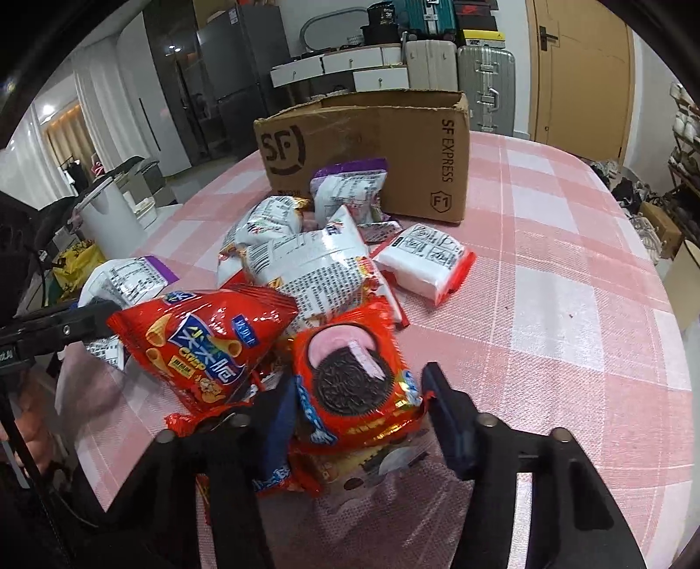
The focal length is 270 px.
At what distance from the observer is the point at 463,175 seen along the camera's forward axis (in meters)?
0.225

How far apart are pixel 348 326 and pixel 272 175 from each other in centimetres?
27.6

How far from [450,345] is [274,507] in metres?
0.166

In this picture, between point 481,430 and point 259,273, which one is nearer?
point 481,430

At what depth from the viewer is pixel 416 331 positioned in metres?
0.198

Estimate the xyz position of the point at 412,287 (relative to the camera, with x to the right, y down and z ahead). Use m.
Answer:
(0.040, -0.012, 0.213)

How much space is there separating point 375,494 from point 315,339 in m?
0.099

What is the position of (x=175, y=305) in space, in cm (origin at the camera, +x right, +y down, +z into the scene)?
(-10.9, 0.1, 13.0)

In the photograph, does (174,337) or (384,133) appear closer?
(174,337)

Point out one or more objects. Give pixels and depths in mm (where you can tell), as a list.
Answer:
- white bin (114, 218)
- red crisp bag (205, 345): 135 mm
- red cookie packet (354, 376): 113 mm

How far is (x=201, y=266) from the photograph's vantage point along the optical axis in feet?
0.986

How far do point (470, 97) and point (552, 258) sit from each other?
2.068 m

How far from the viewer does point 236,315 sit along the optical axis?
0.144 meters

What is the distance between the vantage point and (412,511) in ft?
0.390

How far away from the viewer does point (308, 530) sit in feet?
0.380

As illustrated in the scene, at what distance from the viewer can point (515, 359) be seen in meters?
0.170

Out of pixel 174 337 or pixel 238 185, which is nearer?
pixel 174 337

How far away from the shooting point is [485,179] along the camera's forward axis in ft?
1.127
